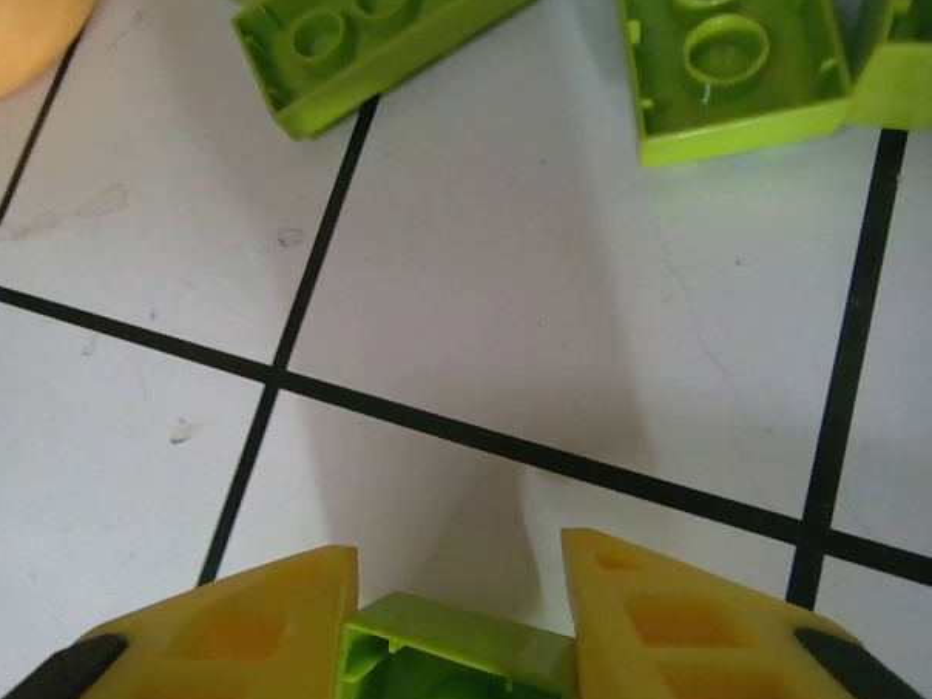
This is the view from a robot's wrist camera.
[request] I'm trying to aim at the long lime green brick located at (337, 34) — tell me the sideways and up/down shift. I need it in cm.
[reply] left by 2.4, then up by 7.4
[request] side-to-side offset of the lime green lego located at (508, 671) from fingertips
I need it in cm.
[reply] right by 0.7
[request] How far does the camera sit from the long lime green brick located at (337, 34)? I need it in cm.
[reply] 13.2
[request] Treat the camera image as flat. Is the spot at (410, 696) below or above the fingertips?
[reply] below
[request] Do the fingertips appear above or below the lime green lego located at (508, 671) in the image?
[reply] above
